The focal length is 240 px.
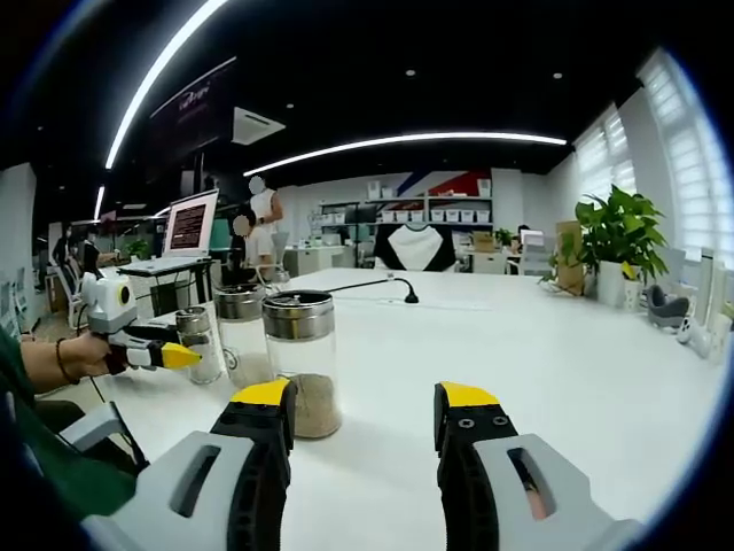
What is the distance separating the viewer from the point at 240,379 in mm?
192

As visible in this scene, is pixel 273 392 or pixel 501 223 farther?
pixel 501 223

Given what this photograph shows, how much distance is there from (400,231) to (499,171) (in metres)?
4.36

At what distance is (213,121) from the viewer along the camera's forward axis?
55.3cm

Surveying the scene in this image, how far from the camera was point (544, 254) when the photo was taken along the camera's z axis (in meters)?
2.05

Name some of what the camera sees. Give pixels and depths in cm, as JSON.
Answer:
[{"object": "brown-powder jar", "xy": [302, 365], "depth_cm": 15.4}, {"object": "laptop", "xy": [189, 227], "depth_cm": 72.0}]

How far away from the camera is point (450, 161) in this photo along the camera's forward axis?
466.7 cm

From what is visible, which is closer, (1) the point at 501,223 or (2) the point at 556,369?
(2) the point at 556,369

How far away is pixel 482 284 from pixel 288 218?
5.72m

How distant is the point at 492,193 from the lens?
4384mm

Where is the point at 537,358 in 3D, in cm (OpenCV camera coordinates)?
(24.9, 12.0, 27.0)

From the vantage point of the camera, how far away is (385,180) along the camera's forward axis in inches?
205.78

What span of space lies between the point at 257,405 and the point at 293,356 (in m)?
0.07

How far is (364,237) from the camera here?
4223 mm

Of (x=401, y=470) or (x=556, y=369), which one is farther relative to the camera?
(x=556, y=369)

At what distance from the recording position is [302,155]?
4.00m

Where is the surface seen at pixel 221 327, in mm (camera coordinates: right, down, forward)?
(-128, 47, 188)

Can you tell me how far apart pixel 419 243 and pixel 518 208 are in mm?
4210
